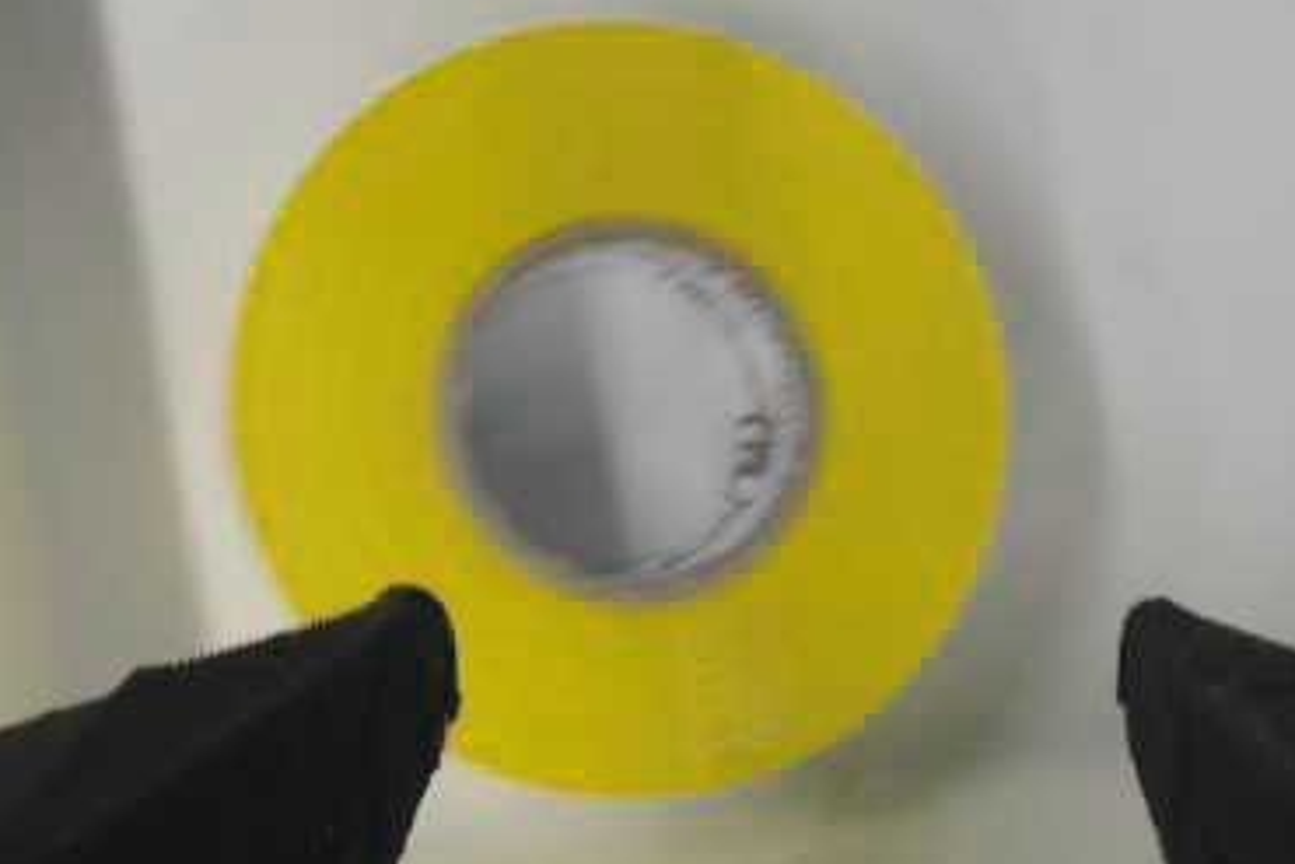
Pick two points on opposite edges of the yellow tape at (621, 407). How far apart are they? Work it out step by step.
Actual size ≈ 7.4 cm
Edge pixels: (336, 142), (918, 661)
Apparent size = √((918 - 336)² + (661 - 142)²) = 780 px
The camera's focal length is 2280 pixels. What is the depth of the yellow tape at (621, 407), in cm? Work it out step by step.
Distance from the camera = focal length × actual size / apparent size = 2280 × 7.4 / 780 = 21.6 cm
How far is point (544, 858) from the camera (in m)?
0.233
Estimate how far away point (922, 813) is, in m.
0.242
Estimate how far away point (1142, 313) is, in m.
0.249
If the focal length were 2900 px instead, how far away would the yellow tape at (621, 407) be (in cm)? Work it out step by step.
Distance from the camera = focal length × actual size / apparent size = 2900 × 7.4 / 780 = 27.5 cm
